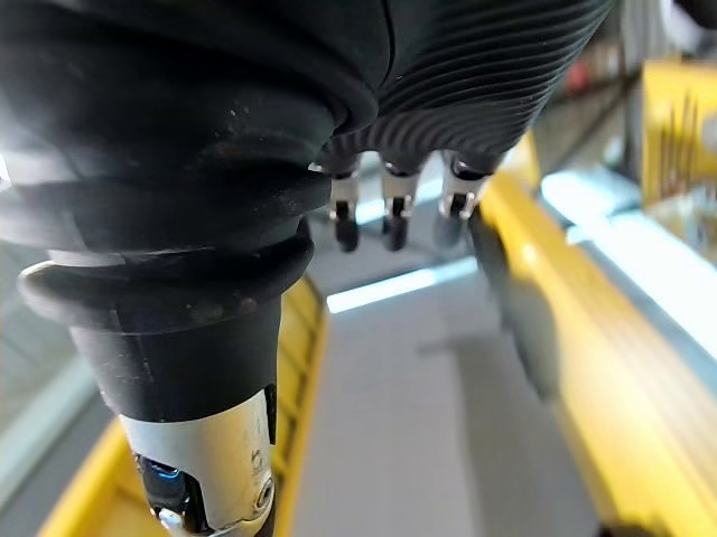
Is the point at (268, 391) or is the point at (564, 65) the farther one from the camera?
The point at (268, 391)
How far is the point at (421, 113) from where the picture was taken in inches?
3 in
For this image, is the point at (477, 67) less than 4.1 in away from the camera? Yes or no?
Yes
Estimate, in the real 3D scene, the distance from the point at (564, 65) to the point at (268, 391). Give it in inches.
4 in
